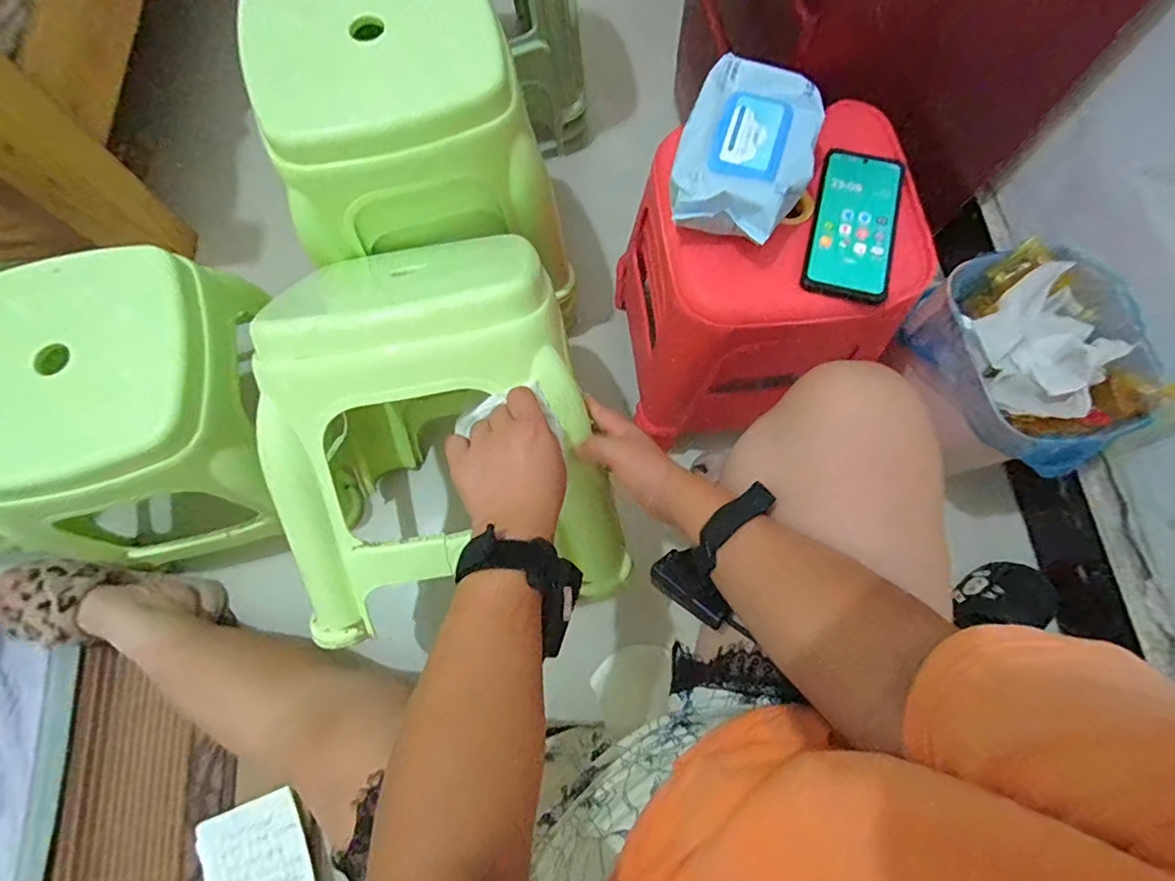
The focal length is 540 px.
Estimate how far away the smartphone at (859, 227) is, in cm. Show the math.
Opposite edges: (869, 155), (841, 298)
True size across the line of sight ≈ 14.0 cm
Size in pixels = √((869 − 841)² + (298 − 155)²) = 146 px
Distance from the camera = focal length × true size ÷ size in pixels = 540 × 14.0 ÷ 146 = 51.8 cm
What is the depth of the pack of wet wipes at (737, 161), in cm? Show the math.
Opposite edges: (772, 66), (723, 235)
True size across the line of sight ≈ 16.7 cm
Size in pixels = √((772 − 723)² + (235 − 66)²) = 176 px
Distance from the camera = focal length × true size ÷ size in pixels = 540 × 16.7 ÷ 176 = 51.2 cm
